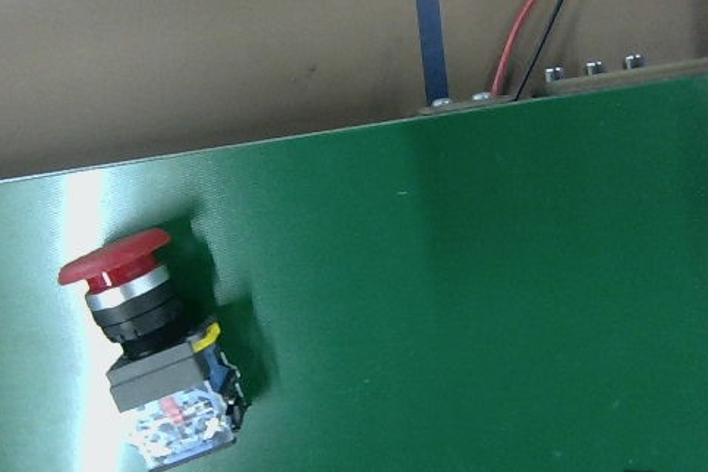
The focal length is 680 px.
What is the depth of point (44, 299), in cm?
24.5
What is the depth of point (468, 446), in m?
0.24
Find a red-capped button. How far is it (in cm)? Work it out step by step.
Pixel: (122, 260)
Opposite edges: (73, 282), (169, 240)
Span in pixels = √((169 - 73)² + (282 - 240)²) = 105 px
Physical span ≈ 3.3 cm
Depth = focal length × physical span / span in pixels = 680 × 3.3 / 105 = 21.4 cm
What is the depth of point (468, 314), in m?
0.23
